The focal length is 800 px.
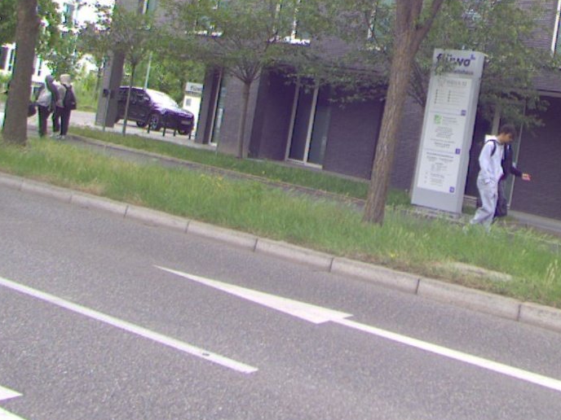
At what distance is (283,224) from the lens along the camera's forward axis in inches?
358

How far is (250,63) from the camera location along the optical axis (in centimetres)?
1854

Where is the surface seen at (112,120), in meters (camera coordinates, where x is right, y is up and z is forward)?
(-5.81, 3.06, 28.84)

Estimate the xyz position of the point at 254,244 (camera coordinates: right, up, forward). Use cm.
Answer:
(-25, -34, 876)

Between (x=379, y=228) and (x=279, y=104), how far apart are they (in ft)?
52.1

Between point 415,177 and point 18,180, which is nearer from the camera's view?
point 18,180

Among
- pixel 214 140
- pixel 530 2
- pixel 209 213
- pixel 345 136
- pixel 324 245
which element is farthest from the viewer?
pixel 214 140

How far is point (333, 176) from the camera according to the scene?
19.3 meters

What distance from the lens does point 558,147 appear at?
62.3ft

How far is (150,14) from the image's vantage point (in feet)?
74.9

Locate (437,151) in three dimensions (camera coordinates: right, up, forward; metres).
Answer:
(2.99, 1.06, 15.03)

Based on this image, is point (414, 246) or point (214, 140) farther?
point (214, 140)

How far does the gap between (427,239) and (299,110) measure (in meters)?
16.4

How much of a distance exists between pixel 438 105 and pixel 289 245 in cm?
742

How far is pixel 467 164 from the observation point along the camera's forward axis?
12079 millimetres

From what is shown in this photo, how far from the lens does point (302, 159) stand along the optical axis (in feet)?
80.7

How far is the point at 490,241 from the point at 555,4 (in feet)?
31.9

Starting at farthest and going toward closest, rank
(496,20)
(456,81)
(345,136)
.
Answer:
(345,136), (496,20), (456,81)

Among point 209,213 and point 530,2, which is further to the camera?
point 530,2

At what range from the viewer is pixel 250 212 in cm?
939

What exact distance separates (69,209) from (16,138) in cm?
544

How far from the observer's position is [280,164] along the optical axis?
67.5 feet

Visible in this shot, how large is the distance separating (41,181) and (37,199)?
644 mm
